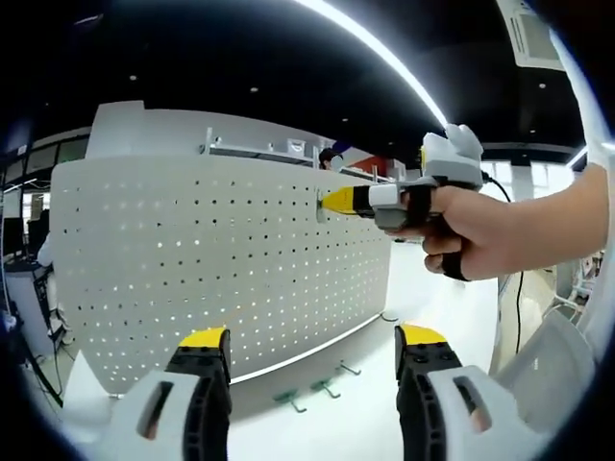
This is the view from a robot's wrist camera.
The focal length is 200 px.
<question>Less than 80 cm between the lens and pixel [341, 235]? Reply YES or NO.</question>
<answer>YES</answer>
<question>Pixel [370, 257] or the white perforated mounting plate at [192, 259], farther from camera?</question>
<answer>That's pixel [370, 257].</answer>
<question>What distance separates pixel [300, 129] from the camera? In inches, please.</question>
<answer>126 in.</answer>
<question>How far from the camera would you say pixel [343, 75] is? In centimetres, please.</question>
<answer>Its depth is about 192 cm.</answer>
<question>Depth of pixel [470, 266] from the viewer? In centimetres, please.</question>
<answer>Close to 15 cm.</answer>
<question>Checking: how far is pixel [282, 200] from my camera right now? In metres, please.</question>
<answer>Somewhere near 0.31 m.</answer>
